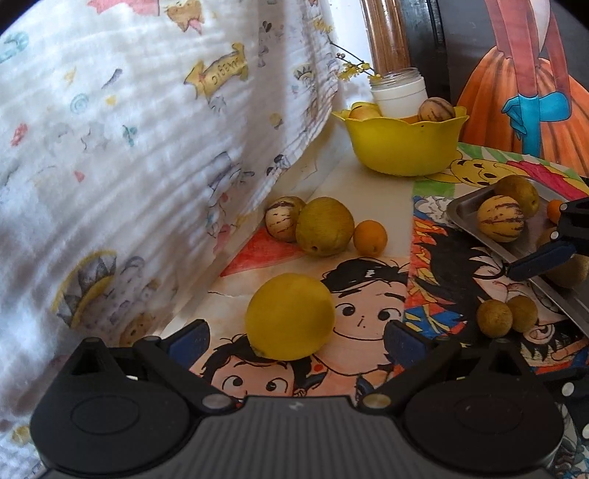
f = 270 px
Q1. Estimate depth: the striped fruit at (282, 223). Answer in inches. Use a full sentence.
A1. The estimated depth of the striped fruit at (282, 223) from the camera is 10.5 in.

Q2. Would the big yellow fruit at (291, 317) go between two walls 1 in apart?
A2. No

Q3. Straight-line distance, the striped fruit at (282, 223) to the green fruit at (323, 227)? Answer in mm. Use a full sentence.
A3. Measured point to point, the striped fruit at (282, 223) and the green fruit at (323, 227) are 50 mm apart.

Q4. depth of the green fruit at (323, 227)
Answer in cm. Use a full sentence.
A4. Along the camera's viewing axis, the green fruit at (323, 227) is 23.6 cm out.

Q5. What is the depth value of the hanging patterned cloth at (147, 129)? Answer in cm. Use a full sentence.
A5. Along the camera's viewing axis, the hanging patterned cloth at (147, 129) is 9.8 cm out.

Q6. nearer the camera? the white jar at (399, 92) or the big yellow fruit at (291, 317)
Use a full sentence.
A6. In this photo, of the white jar at (399, 92) and the big yellow fruit at (291, 317), the one closer to the camera is the big yellow fruit.

